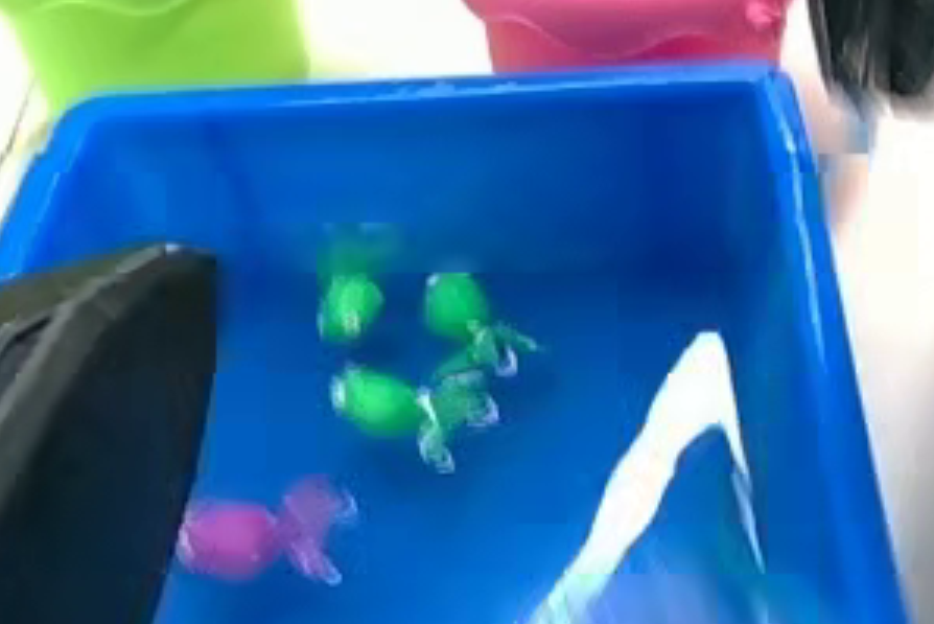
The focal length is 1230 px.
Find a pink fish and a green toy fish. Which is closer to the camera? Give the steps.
Pink fish: at (230, 537), depth ≈ 27.4 cm
Green toy fish: at (452, 299), depth ≈ 32.5 cm
Compare the depths: 27.4 < 32.5
Answer: pink fish
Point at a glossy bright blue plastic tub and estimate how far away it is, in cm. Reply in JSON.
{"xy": [634, 208], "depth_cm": 31.8}
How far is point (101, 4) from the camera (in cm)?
34.0
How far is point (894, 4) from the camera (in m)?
0.194
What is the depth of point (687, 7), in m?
0.310
